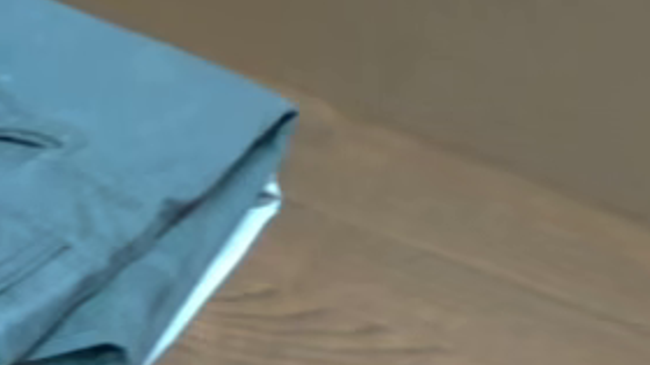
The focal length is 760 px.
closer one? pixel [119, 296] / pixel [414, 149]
Pixel [119, 296] is closest.
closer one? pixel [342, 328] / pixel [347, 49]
Pixel [342, 328] is closest.
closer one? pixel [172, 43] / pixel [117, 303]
Pixel [117, 303] is closest.
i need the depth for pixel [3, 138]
342 mm or so.
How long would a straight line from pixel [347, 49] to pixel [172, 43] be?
Best guess: 144 mm.
